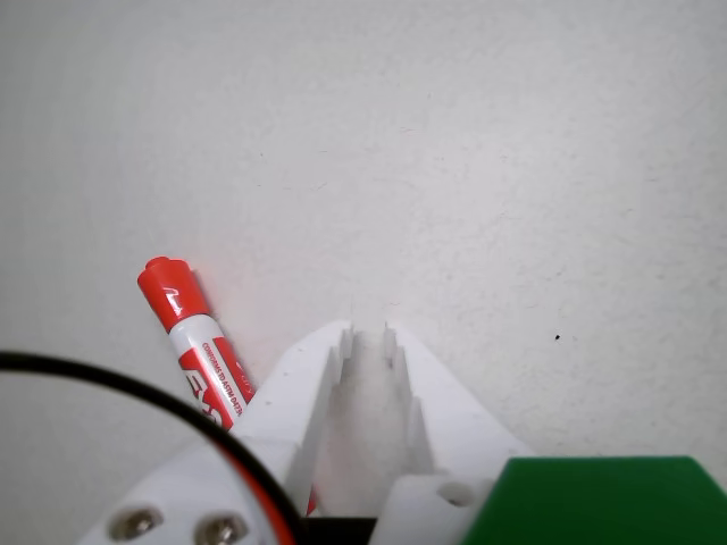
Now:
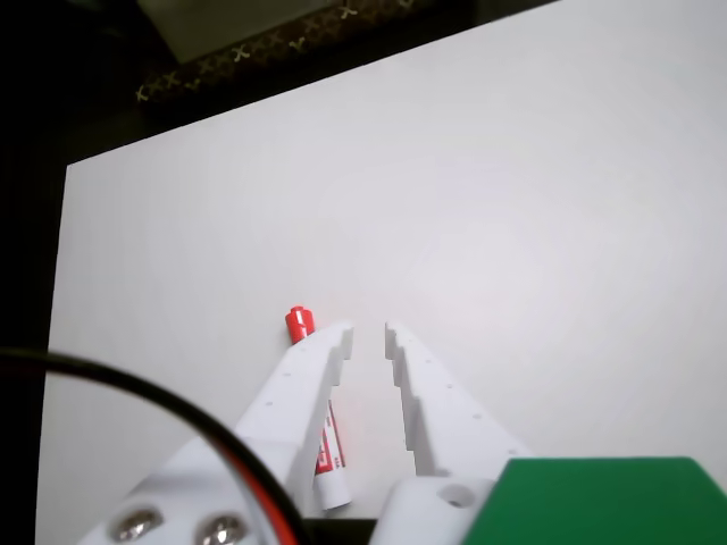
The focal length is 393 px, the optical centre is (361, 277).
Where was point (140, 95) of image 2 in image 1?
out of view
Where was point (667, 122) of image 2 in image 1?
out of view
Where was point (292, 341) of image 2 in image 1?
[152, 314]
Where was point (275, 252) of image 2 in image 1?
[91, 185]
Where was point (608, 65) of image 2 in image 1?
out of view
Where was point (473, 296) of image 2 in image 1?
[408, 121]
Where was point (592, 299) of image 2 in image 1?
[633, 25]
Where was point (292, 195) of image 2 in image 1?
[84, 85]
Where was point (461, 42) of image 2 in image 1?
out of view
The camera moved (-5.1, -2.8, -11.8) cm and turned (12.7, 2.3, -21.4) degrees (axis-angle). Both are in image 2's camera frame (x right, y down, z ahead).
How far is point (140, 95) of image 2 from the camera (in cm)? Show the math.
Same point in image 1: out of view, so can't triangulate
Depth by eye ~ 61.6 cm
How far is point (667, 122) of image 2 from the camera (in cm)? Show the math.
Same point in image 1: out of view, so can't triangulate
Depth by eye ~ 27.4 cm
